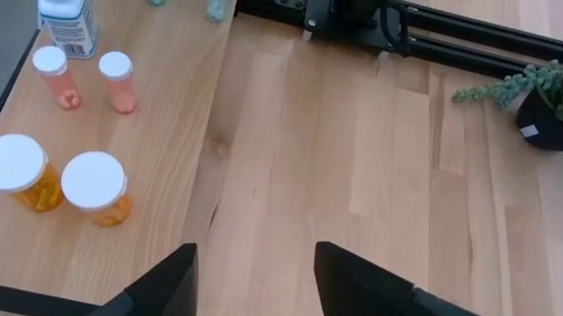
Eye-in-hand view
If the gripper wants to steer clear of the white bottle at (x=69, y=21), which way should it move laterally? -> right
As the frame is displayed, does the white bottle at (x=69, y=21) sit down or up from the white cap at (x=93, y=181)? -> up
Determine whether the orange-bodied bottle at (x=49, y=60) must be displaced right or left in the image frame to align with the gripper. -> right
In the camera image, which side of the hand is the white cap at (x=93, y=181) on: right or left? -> left
